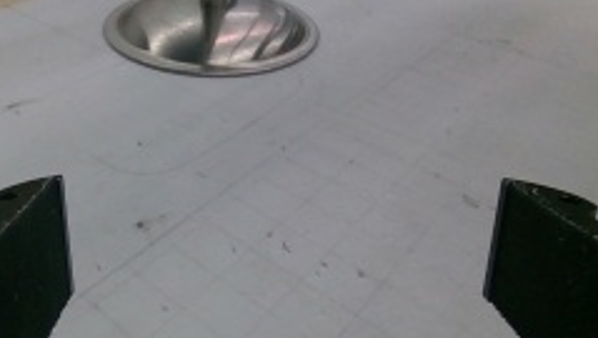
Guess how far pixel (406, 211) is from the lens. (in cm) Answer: 25.6
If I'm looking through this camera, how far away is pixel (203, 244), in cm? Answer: 21.7
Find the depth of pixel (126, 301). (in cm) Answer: 18.7
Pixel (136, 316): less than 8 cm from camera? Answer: Nope
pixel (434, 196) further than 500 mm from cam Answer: Nope
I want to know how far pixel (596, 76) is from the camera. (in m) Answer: 0.416
